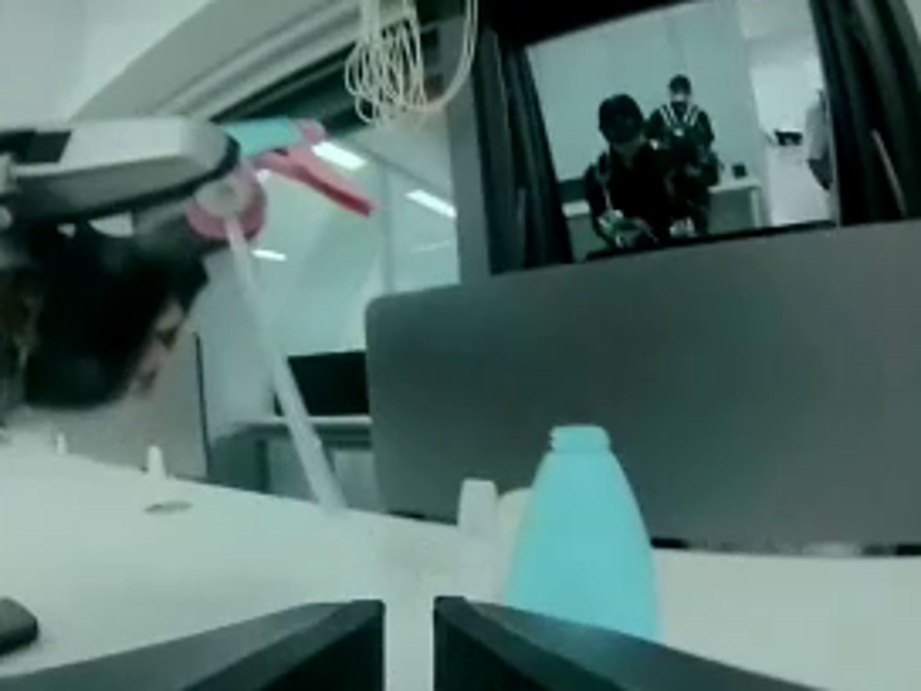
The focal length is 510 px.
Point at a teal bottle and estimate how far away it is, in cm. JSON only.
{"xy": [580, 563], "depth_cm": 20.5}
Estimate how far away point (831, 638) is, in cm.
22.7
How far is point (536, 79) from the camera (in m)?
1.114
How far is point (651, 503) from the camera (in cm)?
38.8
